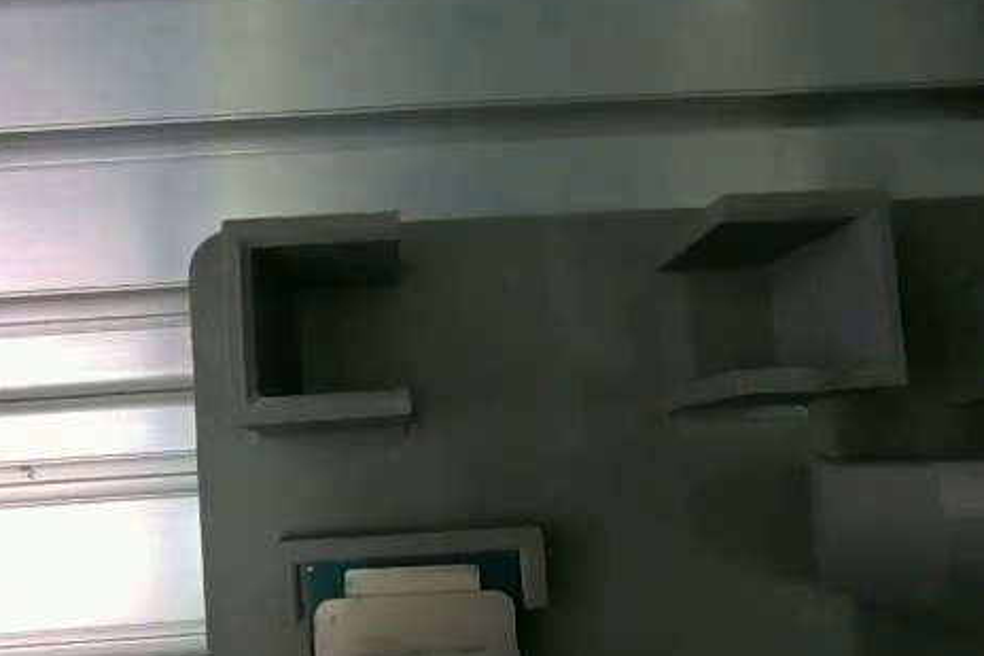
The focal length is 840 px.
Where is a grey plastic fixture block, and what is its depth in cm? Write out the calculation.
Position in the image: (789, 296)
Opposite edges: (678, 304), (898, 292)
Apparent size = sqrt((898 - 678)^2 + (304 - 292)^2) = 220 px
Actual size: about 4.8 cm
Distance = focal length * actual size / apparent size = 840 * 4.8 / 220 = 18.3 cm
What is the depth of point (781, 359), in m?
0.19
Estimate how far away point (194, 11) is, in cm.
20.1
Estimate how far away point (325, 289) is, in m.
0.19
